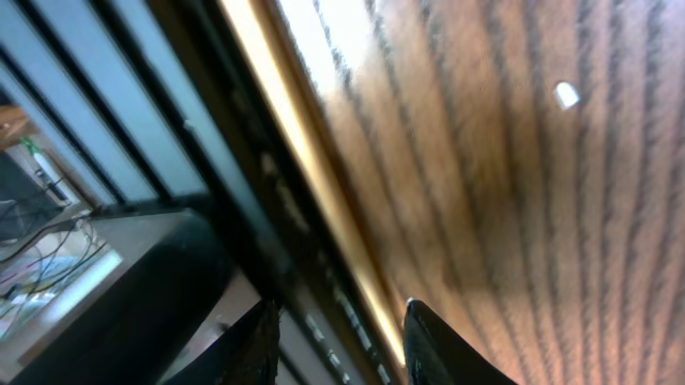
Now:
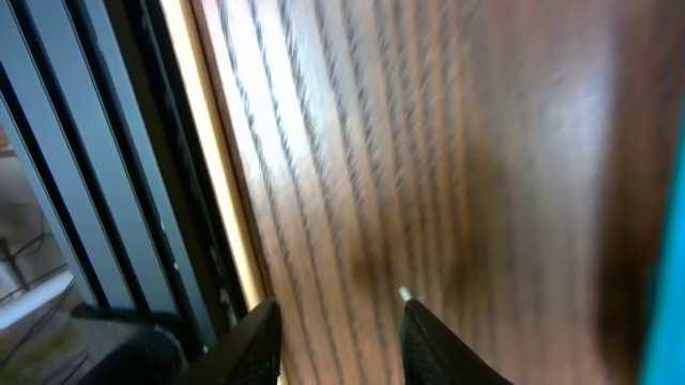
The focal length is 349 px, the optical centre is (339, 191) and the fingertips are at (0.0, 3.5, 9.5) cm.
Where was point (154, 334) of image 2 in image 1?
[185, 223]
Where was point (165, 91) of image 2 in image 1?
out of view
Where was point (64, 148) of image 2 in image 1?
out of view
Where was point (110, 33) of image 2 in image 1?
out of view
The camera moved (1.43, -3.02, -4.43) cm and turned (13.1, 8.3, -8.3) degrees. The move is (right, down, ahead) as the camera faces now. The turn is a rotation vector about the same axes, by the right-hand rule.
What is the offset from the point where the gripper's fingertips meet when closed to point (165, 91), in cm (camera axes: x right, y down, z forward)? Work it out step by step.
In image 1: out of view, so can't triangulate
Estimated depth ≈ 10.4 cm
Right of the camera = (x − centre x) × depth / focal length = (165 − 339) × 10.4 / 349 = -5.2 cm
Down from the camera = (y − centre y) × depth / focal length = (91 − 191) × 10.4 / 349 = -3.0 cm
From the fingertips = (right, down, depth) − fingertips = (-5.2, -3.0, 10.4) − (0.0, 3.5, 9.5) = (-5.2, -6.5, 0.9) cm
Would the fingertips close on that exact spot? no
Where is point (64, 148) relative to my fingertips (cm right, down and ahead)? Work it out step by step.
In image 1: out of view, so can't triangulate
Estimated depth ≈ 10.8 cm
Right of the camera = (x − centre x) × depth / focal length = (64 − 339) × 10.8 / 349 = -8.5 cm
Down from the camera = (y − centre y) × depth / focal length = (148 − 191) × 10.8 / 349 = -1.3 cm
From the fingertips = (right, down, depth) − fingertips = (-8.5, -1.3, 10.8) − (0.0, 3.5, 9.5) = (-8.5, -4.8, 1.3) cm
Would the fingertips close on that exact spot? no
